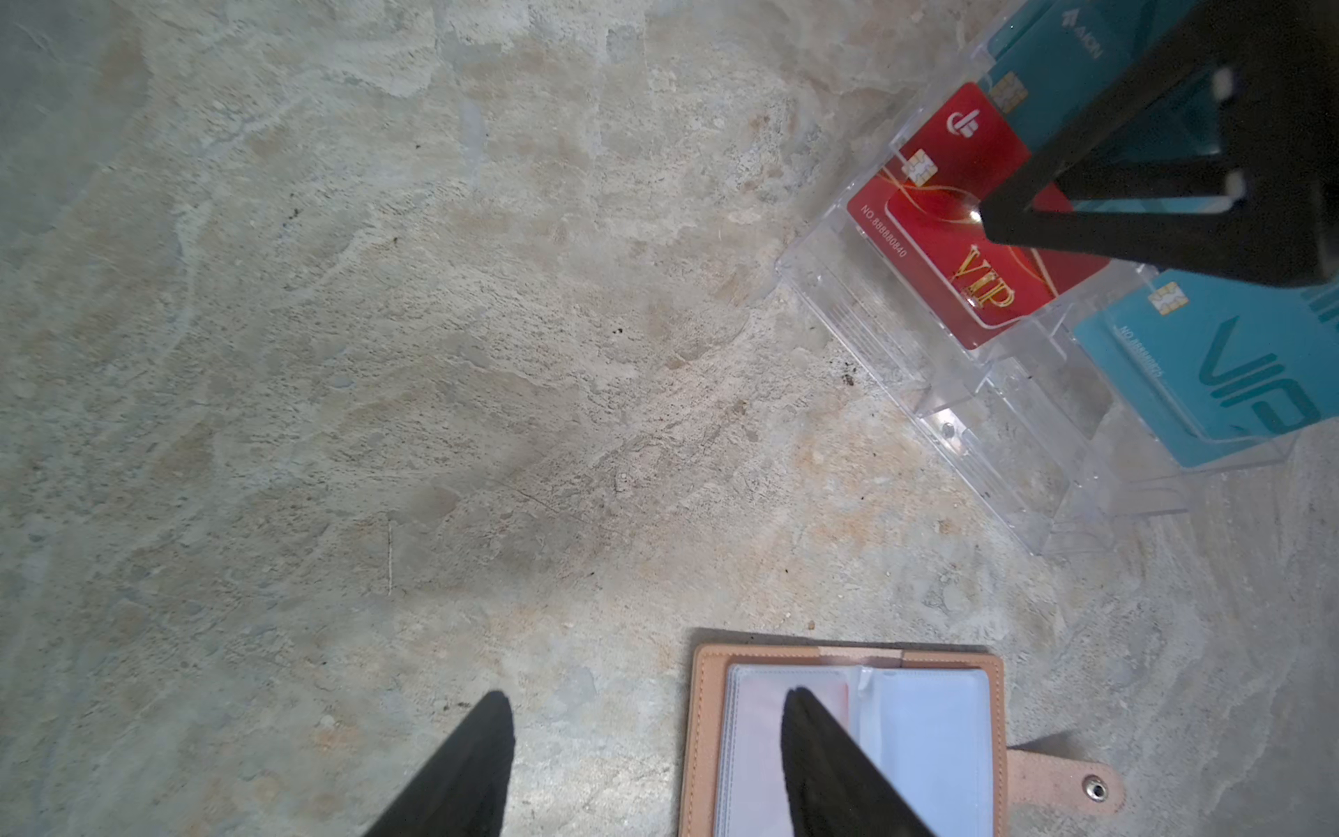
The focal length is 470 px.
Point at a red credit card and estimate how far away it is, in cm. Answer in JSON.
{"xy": [983, 283], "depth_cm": 20.2}
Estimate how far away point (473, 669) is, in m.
0.17
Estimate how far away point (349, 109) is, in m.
0.18
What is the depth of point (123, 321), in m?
0.15
